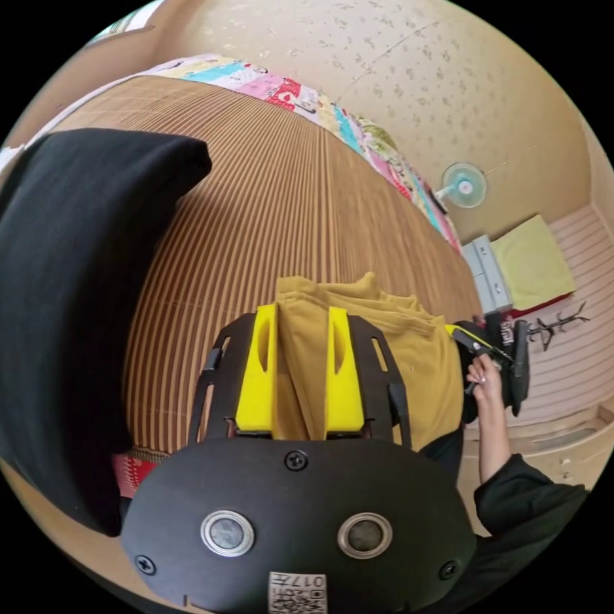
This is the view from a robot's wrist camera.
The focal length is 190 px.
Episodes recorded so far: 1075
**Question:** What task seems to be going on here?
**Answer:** Someone seems to be folding or arranging clothing on a bed using hand-held grippers.

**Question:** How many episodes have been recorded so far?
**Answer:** 1075 episodes

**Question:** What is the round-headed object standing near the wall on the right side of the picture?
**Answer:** An electric fan

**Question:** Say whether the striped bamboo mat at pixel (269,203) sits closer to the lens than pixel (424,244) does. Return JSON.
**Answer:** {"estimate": true}

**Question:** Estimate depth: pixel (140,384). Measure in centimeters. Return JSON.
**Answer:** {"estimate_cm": 17.2}

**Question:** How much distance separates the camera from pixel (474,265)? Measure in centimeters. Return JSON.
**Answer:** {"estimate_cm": 241.8}

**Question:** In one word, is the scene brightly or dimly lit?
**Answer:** Brightly

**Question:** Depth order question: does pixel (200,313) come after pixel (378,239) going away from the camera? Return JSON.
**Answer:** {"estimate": false}

